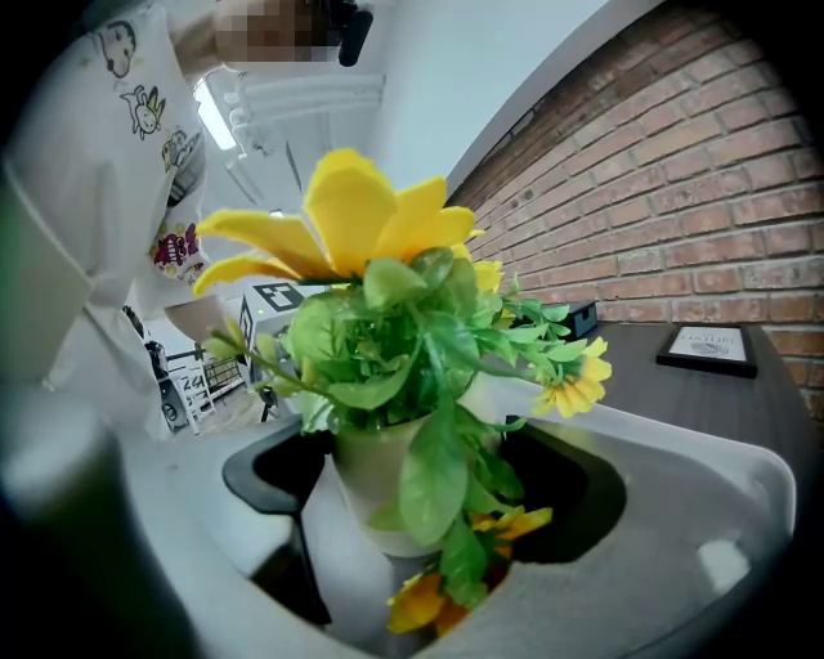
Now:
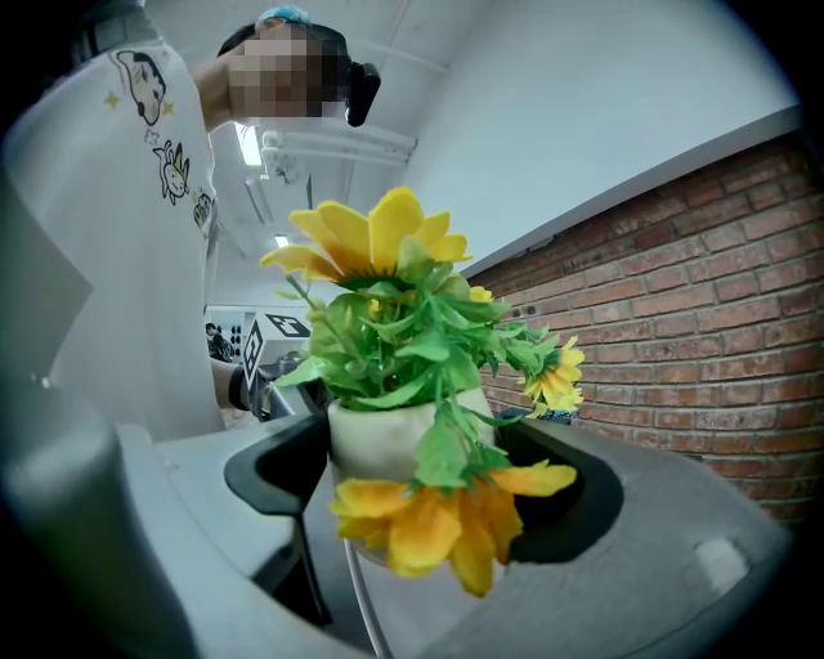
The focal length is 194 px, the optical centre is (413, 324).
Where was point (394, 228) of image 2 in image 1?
moved
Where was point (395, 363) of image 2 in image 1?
moved
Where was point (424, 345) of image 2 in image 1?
moved
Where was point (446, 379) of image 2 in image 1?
moved
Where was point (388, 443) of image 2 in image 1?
moved
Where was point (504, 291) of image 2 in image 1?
[497, 186]
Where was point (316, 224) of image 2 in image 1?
moved
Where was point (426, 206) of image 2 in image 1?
[406, 131]
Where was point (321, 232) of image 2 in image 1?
moved
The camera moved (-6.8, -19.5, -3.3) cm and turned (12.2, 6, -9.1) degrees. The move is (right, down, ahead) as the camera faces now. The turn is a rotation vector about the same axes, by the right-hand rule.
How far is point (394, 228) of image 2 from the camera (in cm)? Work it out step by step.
In image 1: it moved, so can't triangulate
Depth by eye ≈ 7.6 cm
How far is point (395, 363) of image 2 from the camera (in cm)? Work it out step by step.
In image 1: it moved, so can't triangulate
Depth by eye ≈ 8.7 cm
